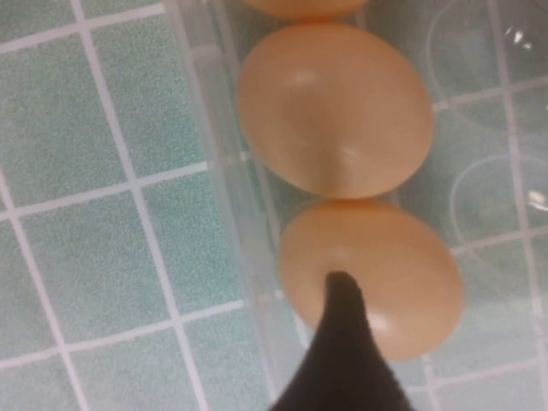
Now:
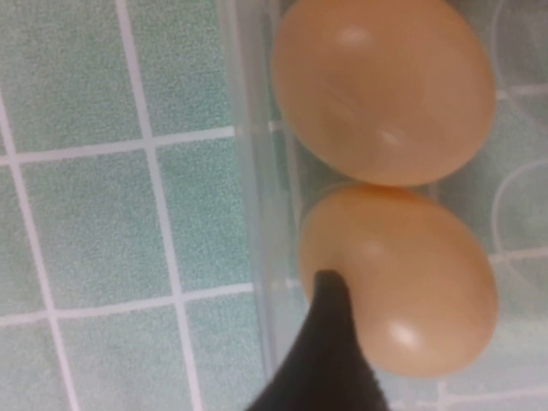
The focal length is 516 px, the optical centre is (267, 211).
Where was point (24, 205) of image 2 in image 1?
[27, 254]
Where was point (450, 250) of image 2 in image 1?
[408, 251]
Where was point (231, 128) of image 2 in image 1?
[205, 162]
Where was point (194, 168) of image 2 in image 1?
[177, 201]
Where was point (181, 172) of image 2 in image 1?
[165, 207]
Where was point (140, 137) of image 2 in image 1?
[126, 180]
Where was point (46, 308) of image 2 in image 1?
[57, 344]
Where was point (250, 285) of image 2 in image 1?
[241, 302]
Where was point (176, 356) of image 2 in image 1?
[182, 374]
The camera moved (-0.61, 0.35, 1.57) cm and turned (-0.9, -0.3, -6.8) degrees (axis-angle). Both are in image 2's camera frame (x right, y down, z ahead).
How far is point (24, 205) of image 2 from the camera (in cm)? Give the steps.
In image 1: (27, 254)
Lens distortion: small
Corrected for the turn = (27, 254) rotated by (0.9, 0.3, 6.8) degrees = (28, 217)
Parallax in y = 217 − 205 = 12 px
Pixels from centre = 217 − 211 = 6 px
Depth = (focal length × move down − pixels from centre × move ahead) ÷ parallax = (516 × 0.35 − 6 × 1.57) ÷ 12 = (180.6 − 9.42) ÷ 12 = 171.18 ÷ 12 = 14.3 cm
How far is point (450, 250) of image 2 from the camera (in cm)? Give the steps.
In image 1: (408, 251)
Lens distortion: small
Corrected for the turn = (408, 251) rotated by (0.9, 0.3, 6.8) degrees = (405, 259)
Parallax in x = 405 − 450 = -45 px
Pixels from centre = 405 − 267 = 138 px
Depth = (focal length × move right − pixels from centre × move ahead) ÷ parallax = (516 × (-0.61) − 138 × 1.57) ÷ (-45) = (-314.76 − 216.66) ÷ (-45) = -531.42 ÷ (-45) = 11.8 cm
